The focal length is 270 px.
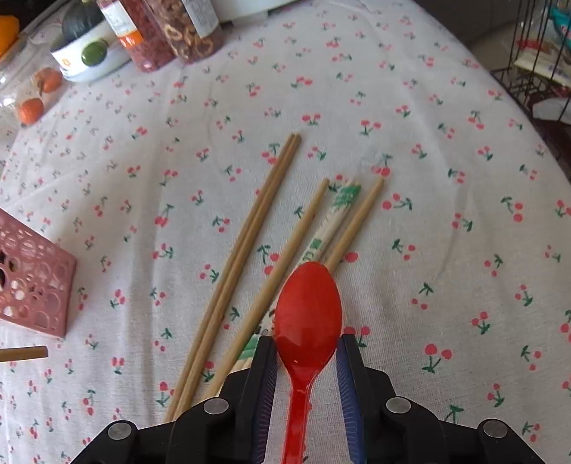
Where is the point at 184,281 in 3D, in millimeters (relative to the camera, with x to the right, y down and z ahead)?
(-63, 30, 189)

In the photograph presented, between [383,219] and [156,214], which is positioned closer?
[383,219]

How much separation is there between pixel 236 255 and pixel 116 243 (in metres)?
0.104

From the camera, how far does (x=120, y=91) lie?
311mm

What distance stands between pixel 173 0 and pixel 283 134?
7.13 inches

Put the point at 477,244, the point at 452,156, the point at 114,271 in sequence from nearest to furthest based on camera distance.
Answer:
the point at 477,244 → the point at 452,156 → the point at 114,271

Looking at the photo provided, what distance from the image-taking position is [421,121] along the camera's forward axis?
7.95 inches

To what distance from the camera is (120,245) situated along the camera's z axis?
21.4 centimetres

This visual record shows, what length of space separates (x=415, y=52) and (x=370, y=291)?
22.0cm

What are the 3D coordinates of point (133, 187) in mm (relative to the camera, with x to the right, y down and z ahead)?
(-124, -38, 237)

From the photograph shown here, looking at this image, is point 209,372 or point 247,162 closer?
point 209,372

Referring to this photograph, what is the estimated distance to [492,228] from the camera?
156 millimetres

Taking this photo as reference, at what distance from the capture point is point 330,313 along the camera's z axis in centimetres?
11.5

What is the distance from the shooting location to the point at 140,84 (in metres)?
0.306

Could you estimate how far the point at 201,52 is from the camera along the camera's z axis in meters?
0.289

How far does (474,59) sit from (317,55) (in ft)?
0.485

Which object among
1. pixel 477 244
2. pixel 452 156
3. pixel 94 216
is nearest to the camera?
pixel 477 244

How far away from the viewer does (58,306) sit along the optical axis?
0.195m

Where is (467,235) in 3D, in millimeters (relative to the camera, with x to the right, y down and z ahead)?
(102, 1, 159)

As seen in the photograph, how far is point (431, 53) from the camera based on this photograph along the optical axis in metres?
0.233

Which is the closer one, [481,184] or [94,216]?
[481,184]

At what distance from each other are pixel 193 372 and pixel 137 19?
328mm

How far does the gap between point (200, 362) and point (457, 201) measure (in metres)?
0.175
